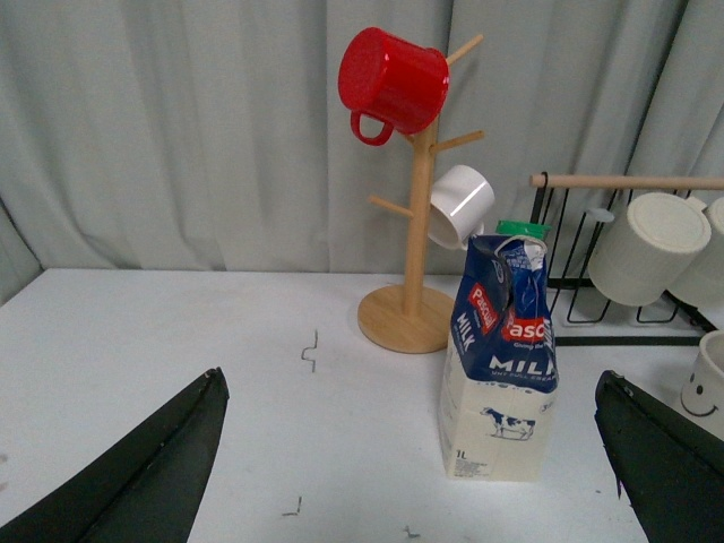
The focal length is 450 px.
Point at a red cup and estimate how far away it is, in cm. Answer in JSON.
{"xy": [393, 82], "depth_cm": 34.9}
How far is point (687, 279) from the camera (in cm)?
46.1
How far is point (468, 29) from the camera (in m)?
0.437
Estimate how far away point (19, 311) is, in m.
0.548
